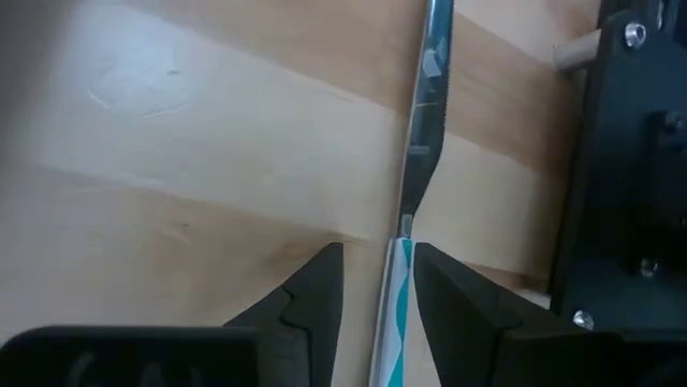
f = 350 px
Tell me whether the knife at 421,129 is left or right of the end effector. Format: JSON
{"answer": "right"}
Tell me whether the wooden peg at 574,48 is left or right of the end effector. Format: JSON
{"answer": "right"}
Give the along-axis distance from the fingertip plane to the wooden peg at 574,48. Report lengths in cm. Format: JSON
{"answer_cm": 5.2}
